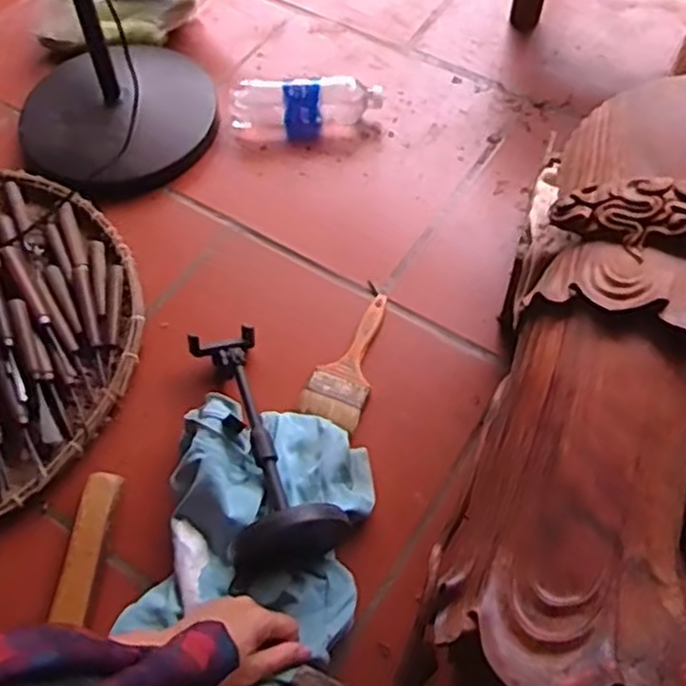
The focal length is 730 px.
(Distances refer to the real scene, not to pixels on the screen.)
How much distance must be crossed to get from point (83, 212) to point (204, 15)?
426 mm

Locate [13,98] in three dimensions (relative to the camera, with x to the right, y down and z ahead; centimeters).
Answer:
(-50.5, -37.5, 112.6)

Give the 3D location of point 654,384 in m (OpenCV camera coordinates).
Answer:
(0.243, 0.032, 0.573)

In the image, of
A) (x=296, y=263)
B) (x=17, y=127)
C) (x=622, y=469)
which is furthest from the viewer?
(x=17, y=127)

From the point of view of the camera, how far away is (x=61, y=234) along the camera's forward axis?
3.025ft

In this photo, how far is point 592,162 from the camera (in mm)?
696

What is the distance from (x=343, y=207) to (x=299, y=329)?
193mm

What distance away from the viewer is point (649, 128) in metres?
0.678

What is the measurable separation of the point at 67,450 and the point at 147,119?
437 millimetres

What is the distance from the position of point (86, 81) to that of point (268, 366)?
491 mm

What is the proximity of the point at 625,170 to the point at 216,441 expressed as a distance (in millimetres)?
458

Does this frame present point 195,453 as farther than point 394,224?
No

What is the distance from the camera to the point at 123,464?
30.76 inches

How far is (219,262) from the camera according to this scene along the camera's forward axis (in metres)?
0.922

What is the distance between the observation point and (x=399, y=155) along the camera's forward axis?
997mm

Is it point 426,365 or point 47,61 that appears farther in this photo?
point 47,61

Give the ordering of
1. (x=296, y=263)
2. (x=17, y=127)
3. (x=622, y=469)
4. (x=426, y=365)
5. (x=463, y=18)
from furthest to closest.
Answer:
(x=463, y=18), (x=17, y=127), (x=296, y=263), (x=426, y=365), (x=622, y=469)

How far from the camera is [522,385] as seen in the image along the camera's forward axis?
620 mm

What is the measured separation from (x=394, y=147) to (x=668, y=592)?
2.224 feet

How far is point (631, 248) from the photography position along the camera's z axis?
0.628 metres

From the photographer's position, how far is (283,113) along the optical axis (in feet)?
3.288

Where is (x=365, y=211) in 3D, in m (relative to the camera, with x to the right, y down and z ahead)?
(0.029, -0.170, 0.947)

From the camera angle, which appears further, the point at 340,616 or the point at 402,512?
the point at 402,512
